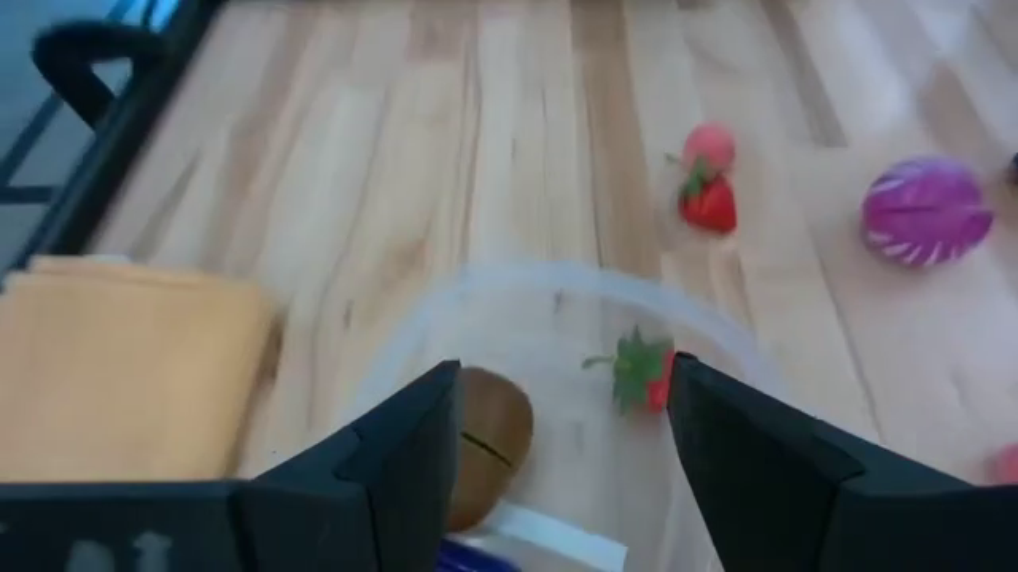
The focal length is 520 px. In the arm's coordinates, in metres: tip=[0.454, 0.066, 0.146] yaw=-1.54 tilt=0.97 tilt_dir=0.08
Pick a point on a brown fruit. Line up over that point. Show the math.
Brown fruit: at (484, 440)
Going straight down, the gripper lands at: (560, 520)
Gap right in the image ≈ -0.028 m
Gap up in the image ≈ 0.020 m
Image right, in the arm's axes = (cos(yaw), sin(yaw)) = (cos(-1.54), sin(-1.54)) = (0.031, -1.000)
Image up, in the arm's axes = (-sin(yaw), cos(yaw)) = (1.000, 0.031)
Move = gap right × image right + gap up × image up = -0.028 × (0.031, -1.000) + 0.020 × (1.000, 0.031) = (0.019, 0.029) m
Target = tip + move = (0.454, 0.066) + (0.019, 0.029) = (0.473, 0.095) m
Distance to move = √(0.019² + 0.029²) = 0.035 m
Lined up before moving (within 0.02 m)? 0.035 ≥ 0.02, so no
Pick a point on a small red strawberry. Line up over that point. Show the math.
Small red strawberry: at (640, 371)
Going straight down, the gripper lands at: (560, 520)
Gap right in the image ≈ 0.038 m
Gap up in the image ≈ 0.055 m
Image right, in the arm's axes = (cos(yaw), sin(yaw)) = (cos(-1.54), sin(-1.54)) = (0.031, -1.000)
Image up, in the arm's axes = (-sin(yaw), cos(yaw)) = (1.000, 0.031)
Move = gap right × image right + gap up × image up = 0.038 × (0.031, -1.000) + 0.055 × (1.000, 0.031) = (0.056, -0.036) m
Target = tip + move = (0.454, 0.066) + (0.056, -0.036) = (0.510, 0.030) m
Distance to move = √(0.056² + (-0.036)²) = 0.067 m
Lined up before moving (within 0.02 m)? 0.067 ≥ 0.02, so no
